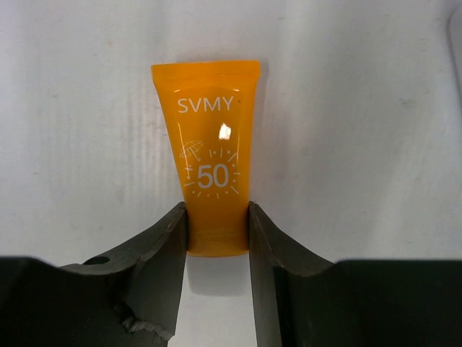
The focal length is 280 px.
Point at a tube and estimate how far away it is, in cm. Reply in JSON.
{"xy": [206, 97], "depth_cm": 11.8}
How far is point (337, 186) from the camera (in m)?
0.15
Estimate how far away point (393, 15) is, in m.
0.12
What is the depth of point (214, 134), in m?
0.12
